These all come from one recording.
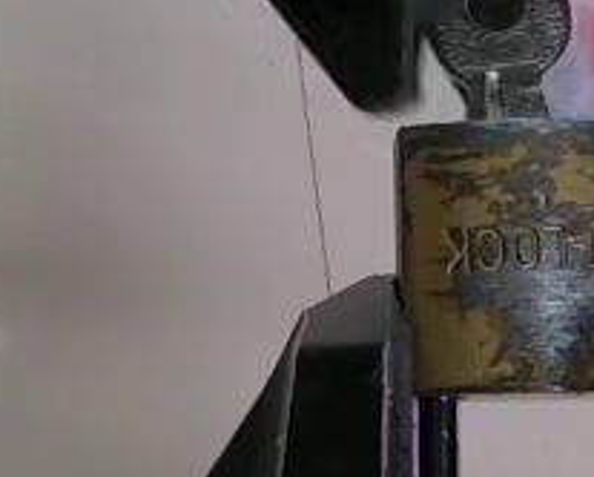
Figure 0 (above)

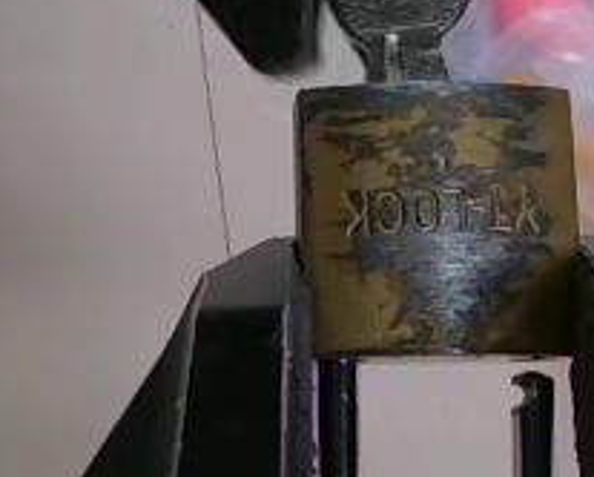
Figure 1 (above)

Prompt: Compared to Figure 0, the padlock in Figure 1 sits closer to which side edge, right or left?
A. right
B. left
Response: B. left

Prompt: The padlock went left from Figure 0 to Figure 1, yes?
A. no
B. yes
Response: B. yes

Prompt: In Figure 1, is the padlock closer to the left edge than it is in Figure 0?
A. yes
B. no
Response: A. yes

